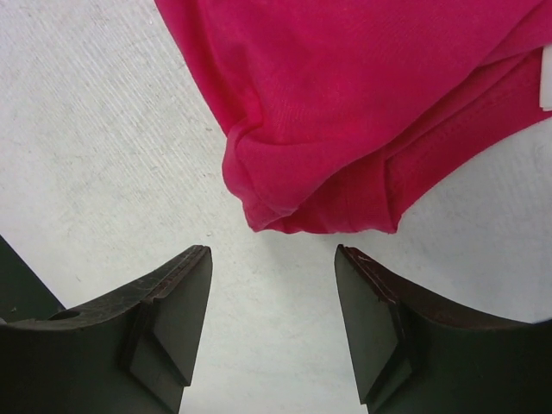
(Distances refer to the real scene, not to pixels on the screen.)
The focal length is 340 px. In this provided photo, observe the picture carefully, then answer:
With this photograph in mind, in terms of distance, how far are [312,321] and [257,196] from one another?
0.400 feet

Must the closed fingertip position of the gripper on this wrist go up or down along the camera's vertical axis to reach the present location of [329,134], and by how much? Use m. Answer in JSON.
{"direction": "up", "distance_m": 0.046}

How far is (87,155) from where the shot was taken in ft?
0.76

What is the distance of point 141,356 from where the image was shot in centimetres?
7.9

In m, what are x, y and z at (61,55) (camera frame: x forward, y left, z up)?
(0.201, 0.127, 0.090)

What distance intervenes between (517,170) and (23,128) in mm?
303

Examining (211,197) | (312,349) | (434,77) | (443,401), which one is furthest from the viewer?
(312,349)

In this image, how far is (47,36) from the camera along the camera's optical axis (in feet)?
0.65

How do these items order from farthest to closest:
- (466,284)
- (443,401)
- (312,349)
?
(312,349), (466,284), (443,401)

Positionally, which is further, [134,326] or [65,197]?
[65,197]

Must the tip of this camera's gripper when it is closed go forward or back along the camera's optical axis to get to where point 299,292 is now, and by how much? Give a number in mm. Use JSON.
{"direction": "forward", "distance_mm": 71}

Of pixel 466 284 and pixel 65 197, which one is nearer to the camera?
pixel 466 284

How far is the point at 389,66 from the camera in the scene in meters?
0.13

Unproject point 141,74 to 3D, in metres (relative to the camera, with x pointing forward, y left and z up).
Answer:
(0.188, 0.074, 0.073)

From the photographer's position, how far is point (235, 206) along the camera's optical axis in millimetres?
207

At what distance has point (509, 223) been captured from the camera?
0.16 meters

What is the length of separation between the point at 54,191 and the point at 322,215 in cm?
21.7

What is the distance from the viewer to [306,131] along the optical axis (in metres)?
0.13

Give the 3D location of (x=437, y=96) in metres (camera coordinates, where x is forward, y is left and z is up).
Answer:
(0.125, -0.061, 0.041)

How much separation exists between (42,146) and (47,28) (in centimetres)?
8.4

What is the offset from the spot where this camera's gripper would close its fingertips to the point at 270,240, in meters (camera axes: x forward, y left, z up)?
(0.060, -0.001, -0.002)

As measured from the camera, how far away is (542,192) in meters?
0.14

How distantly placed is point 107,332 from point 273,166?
8.9cm

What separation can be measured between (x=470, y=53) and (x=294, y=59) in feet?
0.21

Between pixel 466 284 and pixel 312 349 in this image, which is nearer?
pixel 466 284

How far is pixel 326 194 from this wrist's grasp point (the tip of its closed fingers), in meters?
0.04

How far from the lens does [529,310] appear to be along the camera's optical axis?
0.17 metres
